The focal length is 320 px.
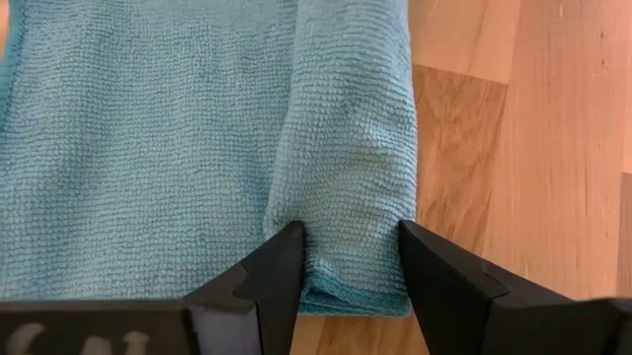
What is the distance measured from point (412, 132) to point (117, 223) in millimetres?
105

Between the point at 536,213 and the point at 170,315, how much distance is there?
0.124 metres

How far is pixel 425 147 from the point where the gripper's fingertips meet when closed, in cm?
4.7

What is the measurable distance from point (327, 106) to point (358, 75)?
0.048 ft

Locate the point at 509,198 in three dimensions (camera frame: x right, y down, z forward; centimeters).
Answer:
(7.0, 0.6, 11.7)

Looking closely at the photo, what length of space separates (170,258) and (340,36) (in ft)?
0.302

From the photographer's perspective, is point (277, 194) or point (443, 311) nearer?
point (443, 311)

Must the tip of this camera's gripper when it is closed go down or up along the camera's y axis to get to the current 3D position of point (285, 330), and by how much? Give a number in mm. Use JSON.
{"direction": "down", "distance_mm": 19}

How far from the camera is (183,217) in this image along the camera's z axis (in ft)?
0.357

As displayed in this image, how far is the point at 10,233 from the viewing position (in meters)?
0.107

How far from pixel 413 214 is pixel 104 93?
4.87 inches

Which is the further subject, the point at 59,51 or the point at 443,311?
the point at 59,51

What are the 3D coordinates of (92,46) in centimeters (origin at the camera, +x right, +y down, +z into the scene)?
(-9.0, -5.3, 12.5)

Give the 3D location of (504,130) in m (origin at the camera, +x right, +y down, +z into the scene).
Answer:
(0.071, -0.019, 0.122)

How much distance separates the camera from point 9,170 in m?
0.112

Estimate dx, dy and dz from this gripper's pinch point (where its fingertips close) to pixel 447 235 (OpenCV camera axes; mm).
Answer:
(36, 0, 6)

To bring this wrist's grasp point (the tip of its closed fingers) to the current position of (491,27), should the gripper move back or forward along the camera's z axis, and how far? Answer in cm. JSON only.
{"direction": "forward", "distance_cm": 2.3}

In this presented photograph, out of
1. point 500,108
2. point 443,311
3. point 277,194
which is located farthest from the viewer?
point 500,108

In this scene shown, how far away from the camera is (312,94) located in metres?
0.102

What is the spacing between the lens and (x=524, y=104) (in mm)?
124

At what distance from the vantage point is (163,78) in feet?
0.413

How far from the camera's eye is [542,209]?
0.376 ft

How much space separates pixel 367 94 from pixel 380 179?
0.028 meters

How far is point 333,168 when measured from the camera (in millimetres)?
101

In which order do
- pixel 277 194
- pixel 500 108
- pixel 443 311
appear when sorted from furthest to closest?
pixel 500 108 > pixel 277 194 > pixel 443 311

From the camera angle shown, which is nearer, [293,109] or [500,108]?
[293,109]

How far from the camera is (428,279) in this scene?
0.268 ft
